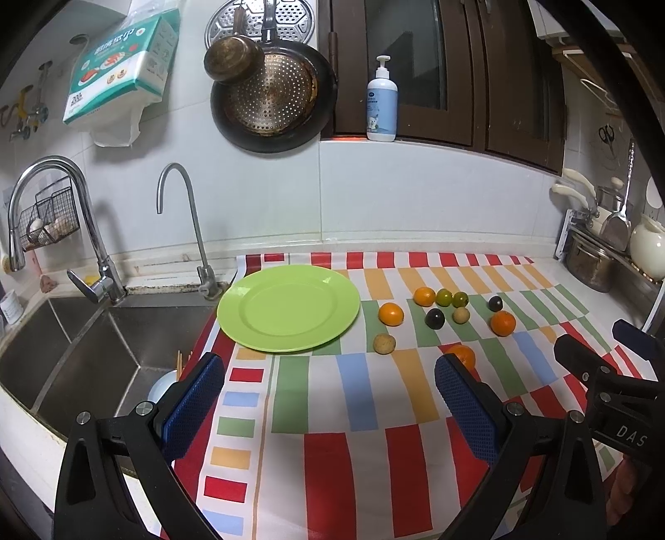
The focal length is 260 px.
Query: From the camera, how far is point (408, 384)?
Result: Point (408, 384) sits about 27.1 centimetres away.
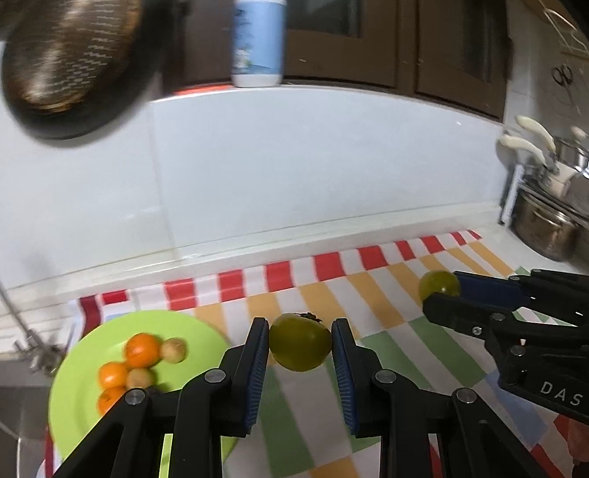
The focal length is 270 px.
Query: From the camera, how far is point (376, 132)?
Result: Point (376, 132) sits about 34.8 centimetres away.
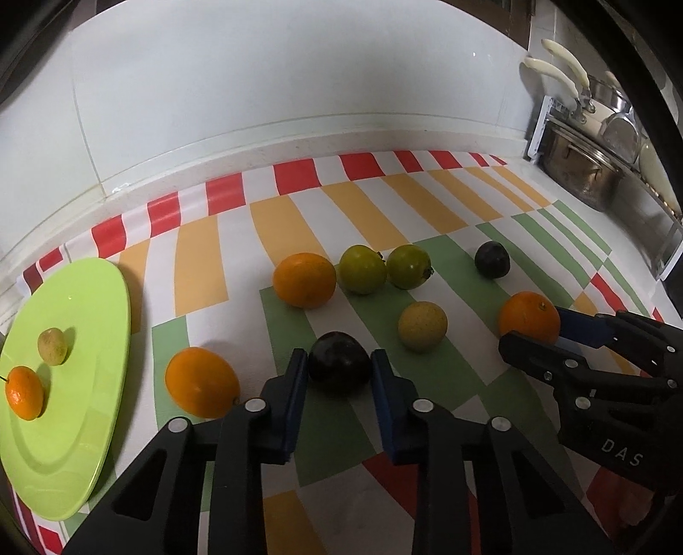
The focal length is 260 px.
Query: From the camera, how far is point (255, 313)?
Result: Point (255, 313) sits about 15.1 centimetres away.
